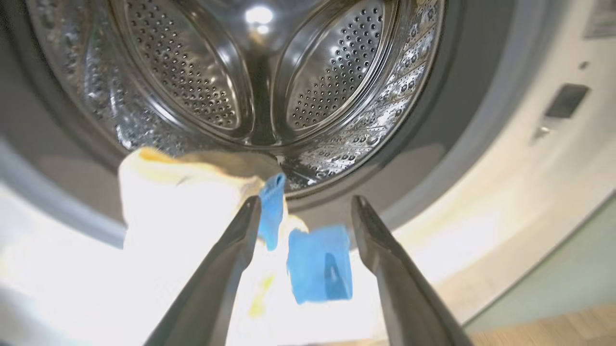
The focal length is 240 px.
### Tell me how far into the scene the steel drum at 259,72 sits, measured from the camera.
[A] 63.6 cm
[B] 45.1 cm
[B]

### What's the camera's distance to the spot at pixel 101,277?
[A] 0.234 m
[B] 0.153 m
[A]

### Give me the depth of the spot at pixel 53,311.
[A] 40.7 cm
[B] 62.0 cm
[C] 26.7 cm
[C]

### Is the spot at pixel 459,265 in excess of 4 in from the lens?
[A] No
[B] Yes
[B]

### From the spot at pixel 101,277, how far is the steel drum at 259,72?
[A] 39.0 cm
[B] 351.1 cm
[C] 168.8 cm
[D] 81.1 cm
[A]

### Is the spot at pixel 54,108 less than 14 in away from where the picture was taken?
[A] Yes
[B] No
[A]

